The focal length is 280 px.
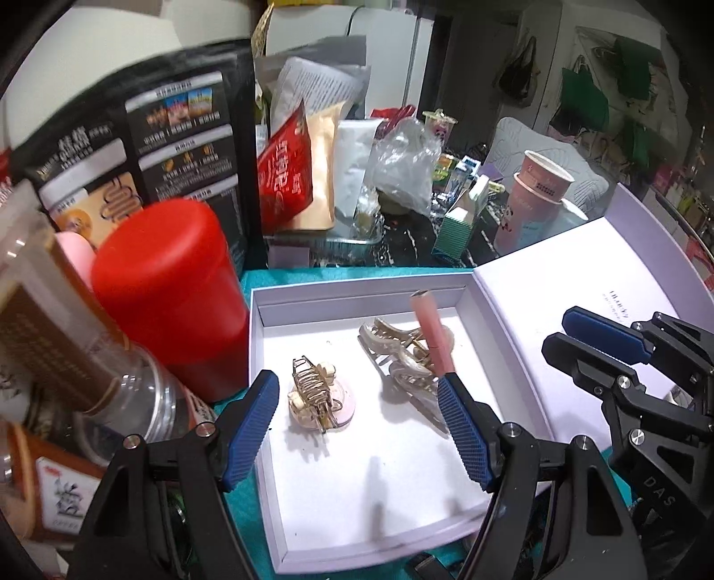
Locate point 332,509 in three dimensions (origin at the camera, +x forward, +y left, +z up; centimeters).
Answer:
(16.7, 1.7, -16.1)

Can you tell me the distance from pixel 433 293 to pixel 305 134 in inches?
8.76

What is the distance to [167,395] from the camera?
119 millimetres

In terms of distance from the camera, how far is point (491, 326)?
0.24 metres

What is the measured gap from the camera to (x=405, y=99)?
71.3 centimetres

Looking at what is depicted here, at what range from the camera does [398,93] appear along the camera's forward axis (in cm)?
69.4

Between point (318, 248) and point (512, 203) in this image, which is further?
point (512, 203)

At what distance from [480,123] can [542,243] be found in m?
2.66

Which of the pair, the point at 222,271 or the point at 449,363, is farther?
the point at 449,363

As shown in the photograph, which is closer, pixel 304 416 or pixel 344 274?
pixel 304 416

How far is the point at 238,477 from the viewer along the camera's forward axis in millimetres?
66

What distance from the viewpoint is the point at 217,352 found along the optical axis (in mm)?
175

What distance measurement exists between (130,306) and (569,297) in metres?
0.35

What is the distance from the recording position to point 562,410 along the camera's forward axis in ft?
0.54

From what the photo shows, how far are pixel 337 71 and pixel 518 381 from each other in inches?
18.37

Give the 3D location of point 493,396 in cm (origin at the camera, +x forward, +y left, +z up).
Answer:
(23.9, -13.9, -9.5)

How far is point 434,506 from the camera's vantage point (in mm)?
172
